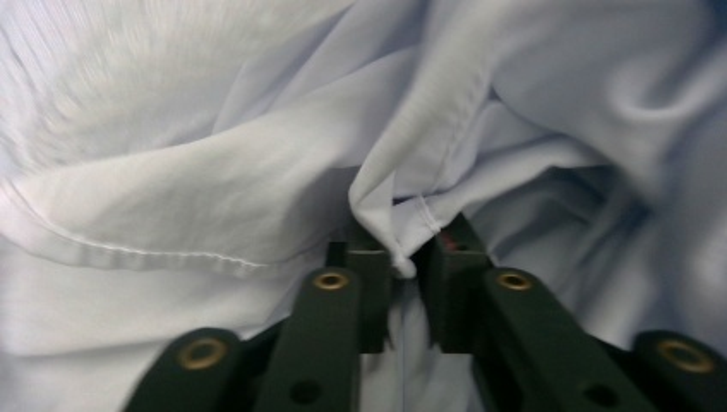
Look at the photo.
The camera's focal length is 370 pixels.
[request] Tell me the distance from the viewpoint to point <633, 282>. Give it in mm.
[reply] approximately 101 millimetres
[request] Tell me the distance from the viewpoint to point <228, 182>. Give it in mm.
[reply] approximately 100 millimetres
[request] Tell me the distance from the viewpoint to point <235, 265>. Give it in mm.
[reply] approximately 109 millimetres
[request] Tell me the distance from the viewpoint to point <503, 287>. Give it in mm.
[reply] approximately 70 millimetres
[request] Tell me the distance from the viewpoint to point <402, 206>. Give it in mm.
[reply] approximately 94 millimetres
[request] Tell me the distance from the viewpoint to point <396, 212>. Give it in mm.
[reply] approximately 94 millimetres
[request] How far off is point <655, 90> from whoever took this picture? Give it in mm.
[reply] approximately 93 millimetres
